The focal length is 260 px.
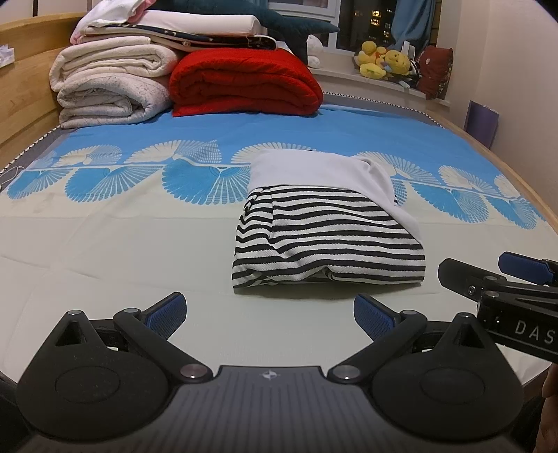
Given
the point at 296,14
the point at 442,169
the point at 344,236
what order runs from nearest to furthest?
the point at 344,236 → the point at 442,169 → the point at 296,14

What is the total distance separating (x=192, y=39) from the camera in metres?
0.764

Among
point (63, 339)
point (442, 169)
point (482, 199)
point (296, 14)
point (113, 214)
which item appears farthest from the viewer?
point (296, 14)

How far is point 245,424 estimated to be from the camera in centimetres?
4.2

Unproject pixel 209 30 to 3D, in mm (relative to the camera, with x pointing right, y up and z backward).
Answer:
(-242, 768, -746)

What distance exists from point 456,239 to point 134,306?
1.911 feet

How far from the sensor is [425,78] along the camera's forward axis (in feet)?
4.016

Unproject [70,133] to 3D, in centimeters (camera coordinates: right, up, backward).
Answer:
(-83.8, 40.5, -77.2)

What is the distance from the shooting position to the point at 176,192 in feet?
1.614

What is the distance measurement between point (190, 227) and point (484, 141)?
1637 millimetres

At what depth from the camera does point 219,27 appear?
741mm

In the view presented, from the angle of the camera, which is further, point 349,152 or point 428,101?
point 428,101

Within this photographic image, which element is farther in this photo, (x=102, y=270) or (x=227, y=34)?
(x=227, y=34)

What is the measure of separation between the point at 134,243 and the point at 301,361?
30.8 centimetres

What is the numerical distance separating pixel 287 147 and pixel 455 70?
1.394 metres

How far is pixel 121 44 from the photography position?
68.6 cm

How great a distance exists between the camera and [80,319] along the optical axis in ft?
0.244

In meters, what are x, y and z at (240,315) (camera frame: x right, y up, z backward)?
(-0.039, -0.099, -0.298)

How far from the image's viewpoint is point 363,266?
30.5cm

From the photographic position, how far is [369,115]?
1.046 metres

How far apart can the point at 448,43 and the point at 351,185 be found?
1.673 m

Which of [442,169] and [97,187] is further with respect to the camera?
[442,169]

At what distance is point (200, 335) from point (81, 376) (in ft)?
0.800
